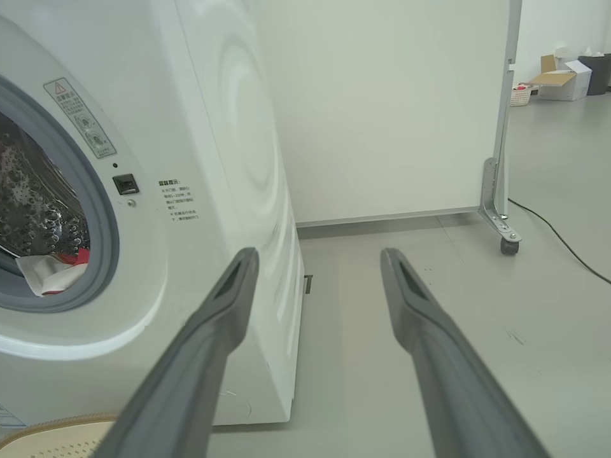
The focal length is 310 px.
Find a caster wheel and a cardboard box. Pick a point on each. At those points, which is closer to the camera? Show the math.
Caster wheel: at (509, 247), depth ≈ 81.6 cm
Cardboard box: at (563, 84), depth ≈ 246.0 cm
Compare the depths: 81.6 < 246.0
Closer: caster wheel
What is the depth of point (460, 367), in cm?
6.4
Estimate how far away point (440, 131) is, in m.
0.838
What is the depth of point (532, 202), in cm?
106.1
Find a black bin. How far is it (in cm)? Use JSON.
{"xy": [600, 64], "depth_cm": 242.6}
